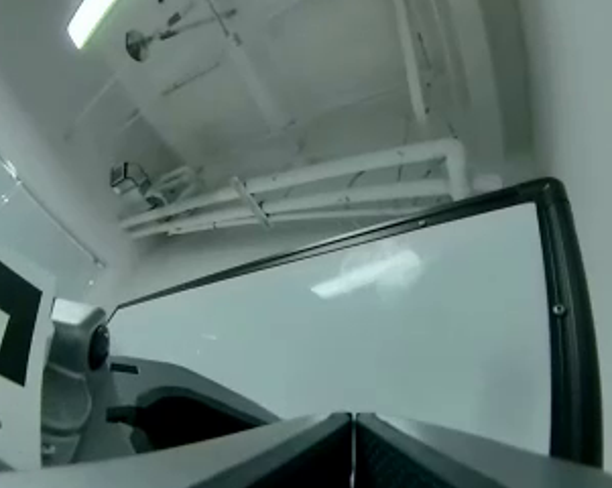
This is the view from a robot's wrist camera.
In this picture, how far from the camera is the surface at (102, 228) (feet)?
10.2
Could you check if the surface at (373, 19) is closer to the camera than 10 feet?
Yes.
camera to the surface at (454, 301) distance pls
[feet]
0.5
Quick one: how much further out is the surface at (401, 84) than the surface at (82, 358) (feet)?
5.9
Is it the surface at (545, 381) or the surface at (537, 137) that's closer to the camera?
surface at (545, 381)
